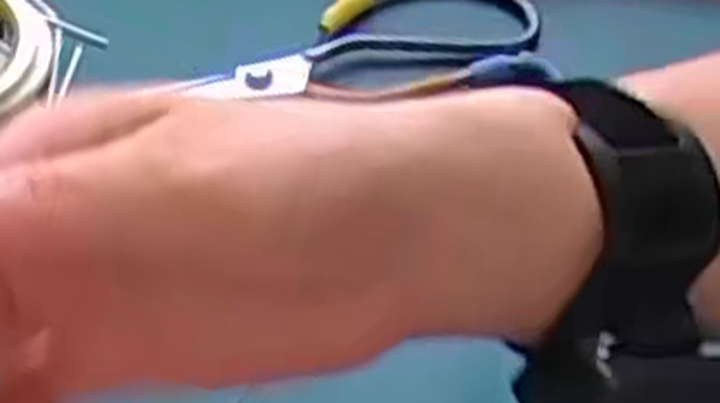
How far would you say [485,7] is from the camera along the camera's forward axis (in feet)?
1.883

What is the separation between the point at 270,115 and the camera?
0.250 metres

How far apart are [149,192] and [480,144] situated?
76 millimetres

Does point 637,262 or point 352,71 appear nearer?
point 637,262

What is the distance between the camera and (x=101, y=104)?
250mm

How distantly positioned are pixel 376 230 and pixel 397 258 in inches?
0.41

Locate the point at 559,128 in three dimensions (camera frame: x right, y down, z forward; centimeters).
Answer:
(4.4, -1.6, 28.9)

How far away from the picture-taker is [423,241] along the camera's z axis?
260 mm

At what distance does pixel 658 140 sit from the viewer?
30.4 centimetres

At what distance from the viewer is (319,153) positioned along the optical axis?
24.9cm

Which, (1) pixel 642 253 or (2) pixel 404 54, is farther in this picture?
(2) pixel 404 54

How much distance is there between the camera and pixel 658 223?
0.970 feet

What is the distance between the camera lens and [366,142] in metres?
0.259

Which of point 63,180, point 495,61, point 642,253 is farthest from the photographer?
point 495,61

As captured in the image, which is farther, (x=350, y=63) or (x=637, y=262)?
(x=350, y=63)

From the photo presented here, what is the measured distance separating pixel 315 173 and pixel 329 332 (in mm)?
42

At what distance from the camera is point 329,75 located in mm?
543

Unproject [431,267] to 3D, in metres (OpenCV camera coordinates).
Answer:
(0.015, 0.013, 0.266)

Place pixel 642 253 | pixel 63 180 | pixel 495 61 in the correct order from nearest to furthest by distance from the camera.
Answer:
pixel 63 180 < pixel 642 253 < pixel 495 61

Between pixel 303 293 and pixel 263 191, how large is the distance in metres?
0.029

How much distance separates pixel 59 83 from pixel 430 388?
224mm

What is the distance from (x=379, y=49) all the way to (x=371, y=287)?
29.4 cm

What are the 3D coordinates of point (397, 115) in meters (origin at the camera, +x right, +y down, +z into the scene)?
(0.008, -0.018, 0.270)
